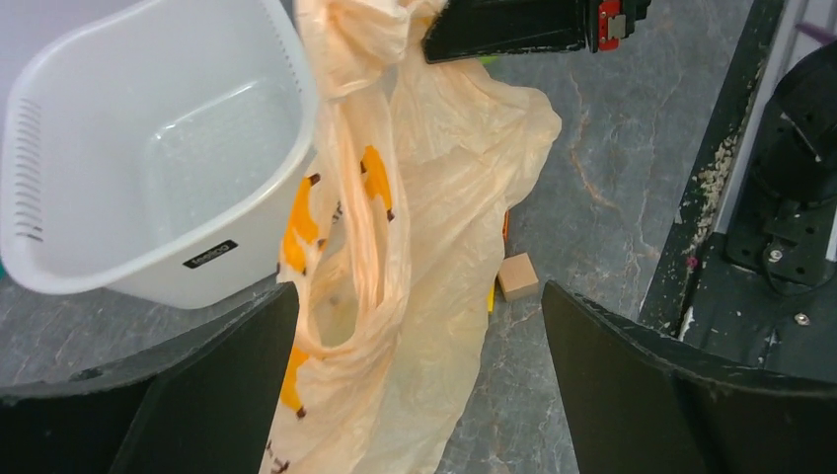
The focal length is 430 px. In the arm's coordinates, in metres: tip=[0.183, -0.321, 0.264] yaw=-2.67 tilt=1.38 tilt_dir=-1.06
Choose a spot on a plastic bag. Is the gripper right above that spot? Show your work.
Plastic bag: at (437, 135)
Spot straight below the gripper: (484, 395)
Offset right in the image: about 0.000 m
Offset up in the image: about 0.109 m
Image right, in the arm's axes = (cos(yaw), sin(yaw)) = (cos(-2.67), sin(-2.67)) = (-0.891, -0.454)
Image up, in the arm's axes = (-sin(yaw), cos(yaw)) = (0.454, -0.891)
Move = offset right * image right + offset up * image up = 0.000 * (-0.891, -0.454) + 0.109 * (0.454, -0.891) = (0.049, -0.097) m
Goal = tip + move = (0.183, -0.321) + (0.049, -0.097) = (0.232, -0.418) m
Length of the move = sqrt(0.049^2 + (-0.097)^2) = 0.109 m
Lined up (within 0.02 m)? 0.109 >= 0.02, so no
